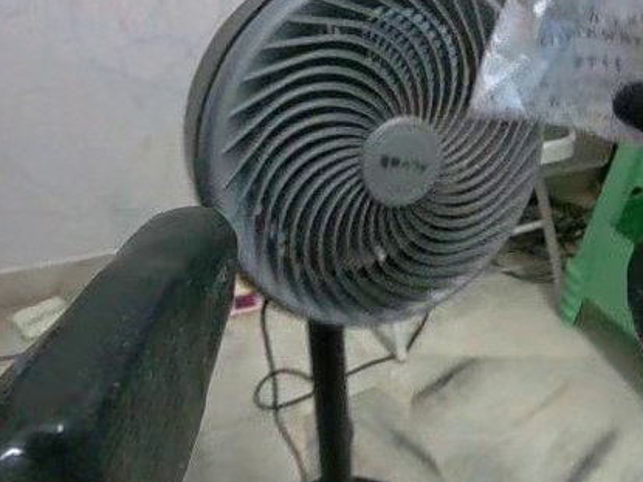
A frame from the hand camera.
Pixel [473, 17] lies at roughly 43 cm from the camera.
Between pixel [488, 465] and the wrapper seen at [587, 28], the one that comes first in depth is the wrapper seen at [587, 28].
Of the pair pixel [293, 61] and pixel [484, 400], the one farther out is pixel [484, 400].
Pixel [533, 392] lies at roughly 112 cm from the camera.
